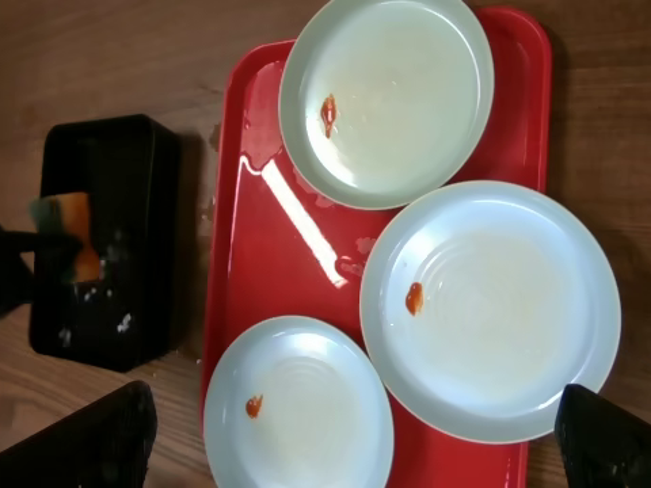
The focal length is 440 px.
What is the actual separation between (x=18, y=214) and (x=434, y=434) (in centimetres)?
61.4

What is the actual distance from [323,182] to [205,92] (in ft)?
0.627

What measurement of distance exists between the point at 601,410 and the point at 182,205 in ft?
1.527

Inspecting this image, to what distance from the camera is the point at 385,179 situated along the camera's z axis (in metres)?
0.372

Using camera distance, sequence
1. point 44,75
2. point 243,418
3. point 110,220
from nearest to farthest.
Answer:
point 243,418
point 110,220
point 44,75

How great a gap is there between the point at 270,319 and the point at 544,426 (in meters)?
0.237

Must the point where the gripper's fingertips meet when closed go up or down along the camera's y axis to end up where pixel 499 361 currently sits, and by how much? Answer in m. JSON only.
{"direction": "down", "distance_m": 0.053}

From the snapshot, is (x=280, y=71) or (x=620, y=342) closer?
(x=620, y=342)

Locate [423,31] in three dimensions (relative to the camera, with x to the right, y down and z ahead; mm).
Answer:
(80, -172, 349)

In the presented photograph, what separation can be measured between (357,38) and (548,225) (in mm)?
224

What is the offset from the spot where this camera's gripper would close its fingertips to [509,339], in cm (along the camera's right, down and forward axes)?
(13.0, 3.6, 22.2)

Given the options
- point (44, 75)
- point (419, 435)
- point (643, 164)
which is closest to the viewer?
point (643, 164)

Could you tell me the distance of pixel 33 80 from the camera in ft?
2.082

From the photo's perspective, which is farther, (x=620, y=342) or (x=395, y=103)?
(x=395, y=103)

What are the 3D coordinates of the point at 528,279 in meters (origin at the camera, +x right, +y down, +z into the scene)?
(0.148, 0.026, 0.311)

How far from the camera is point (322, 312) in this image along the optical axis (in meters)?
0.398

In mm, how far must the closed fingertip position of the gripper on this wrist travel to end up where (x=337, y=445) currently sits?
316

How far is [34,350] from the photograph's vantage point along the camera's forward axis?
0.542m

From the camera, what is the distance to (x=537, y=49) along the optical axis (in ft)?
1.031

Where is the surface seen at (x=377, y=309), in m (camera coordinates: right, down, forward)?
(0.043, 0.054, 0.359)

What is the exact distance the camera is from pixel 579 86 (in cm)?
31.1

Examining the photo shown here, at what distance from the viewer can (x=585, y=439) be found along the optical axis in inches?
3.16

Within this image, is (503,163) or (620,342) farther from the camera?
(503,163)

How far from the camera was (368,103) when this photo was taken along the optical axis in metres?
0.379

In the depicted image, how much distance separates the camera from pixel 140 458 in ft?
0.303

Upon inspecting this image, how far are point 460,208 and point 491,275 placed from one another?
0.185 feet

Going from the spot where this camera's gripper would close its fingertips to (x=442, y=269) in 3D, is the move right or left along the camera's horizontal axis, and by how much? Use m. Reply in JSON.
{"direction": "right", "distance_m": 0.086}
